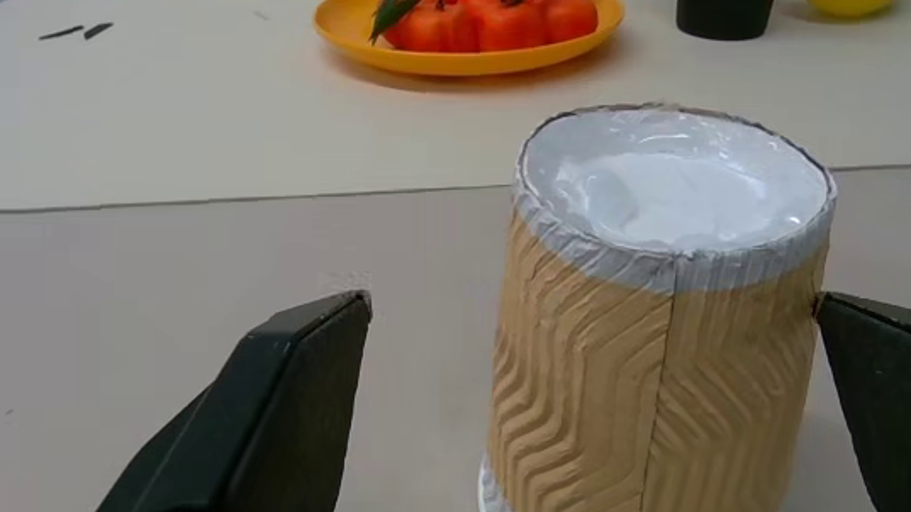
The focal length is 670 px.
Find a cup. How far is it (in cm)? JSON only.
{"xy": [653, 375], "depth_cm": 10.4}
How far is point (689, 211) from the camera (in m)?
0.106
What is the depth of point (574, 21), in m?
0.387
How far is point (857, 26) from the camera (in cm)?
46.0
